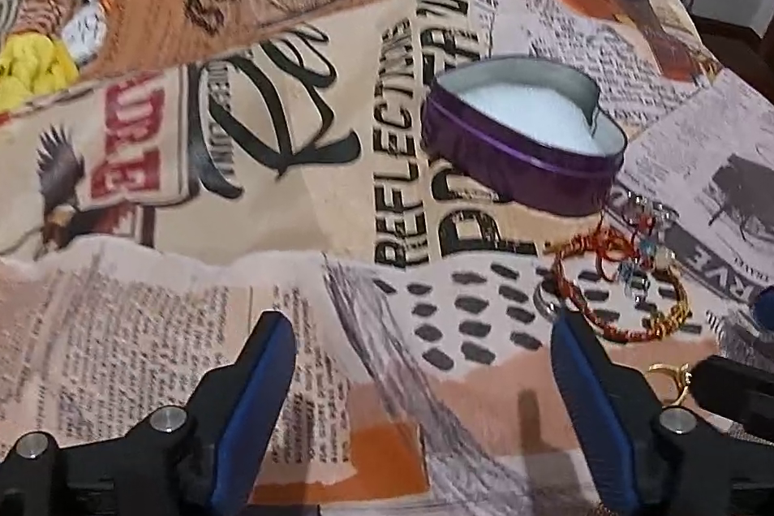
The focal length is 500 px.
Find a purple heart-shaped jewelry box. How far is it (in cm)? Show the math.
Location: (550, 179)
Opposite edges: (430, 92), (621, 163)
Apparent span = sqrt((621 - 430)^2 + (163 - 92)^2) = 204 px
Actual span: about 9.8 cm
Depth = focal length * actual span / apparent span = 500 * 9.8 / 204 = 24.0 cm
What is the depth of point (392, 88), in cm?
28.1
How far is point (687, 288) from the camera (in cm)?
19.9
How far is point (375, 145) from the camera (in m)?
0.259
